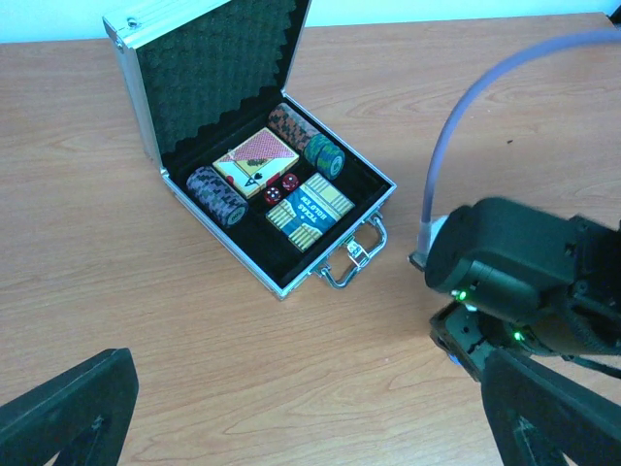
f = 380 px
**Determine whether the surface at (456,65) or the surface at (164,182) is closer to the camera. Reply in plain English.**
The surface at (456,65) and the surface at (164,182) differ in depth, and the closer of them is the surface at (164,182).

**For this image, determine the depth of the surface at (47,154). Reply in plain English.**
The camera is separated from the surface at (47,154) by 19.0 inches.

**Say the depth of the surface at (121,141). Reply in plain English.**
From where the picture was taken, the surface at (121,141) is about 19.9 inches away.

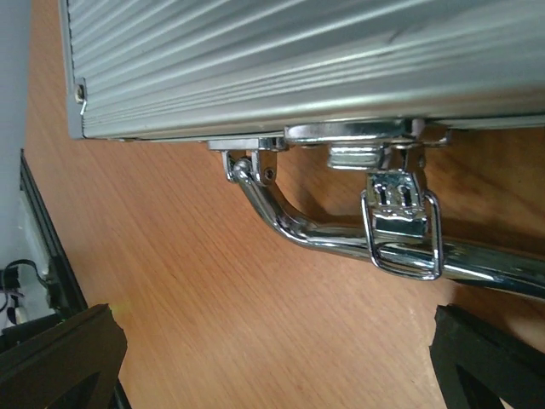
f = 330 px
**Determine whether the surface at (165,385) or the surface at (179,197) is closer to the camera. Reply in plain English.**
The surface at (165,385) and the surface at (179,197) differ in depth, and the closer of them is the surface at (179,197).

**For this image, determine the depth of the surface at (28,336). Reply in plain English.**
The camera is separated from the surface at (28,336) by 13.3 inches.

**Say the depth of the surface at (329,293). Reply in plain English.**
From where the picture was taken, the surface at (329,293) is about 4.9 inches away.

